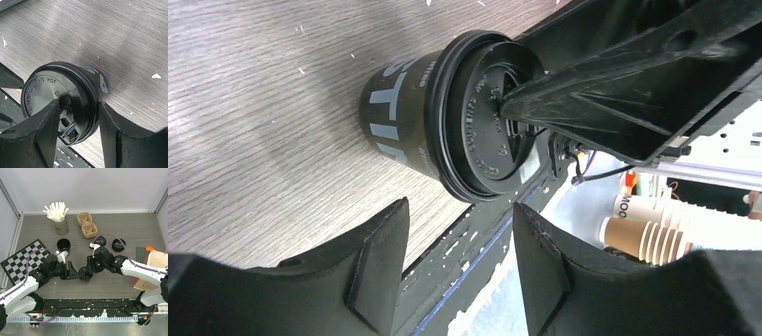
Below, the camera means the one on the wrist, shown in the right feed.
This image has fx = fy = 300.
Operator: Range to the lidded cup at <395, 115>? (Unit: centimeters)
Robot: Maybe 16.1 centimeters.
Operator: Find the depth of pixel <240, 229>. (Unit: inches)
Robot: 6.4 inches.
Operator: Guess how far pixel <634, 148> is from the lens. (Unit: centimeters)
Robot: About 15.4 centimeters from the camera.
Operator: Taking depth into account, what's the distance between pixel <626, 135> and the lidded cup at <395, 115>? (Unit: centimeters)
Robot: ~12.2 centimeters
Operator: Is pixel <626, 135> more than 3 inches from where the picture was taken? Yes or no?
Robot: Yes.
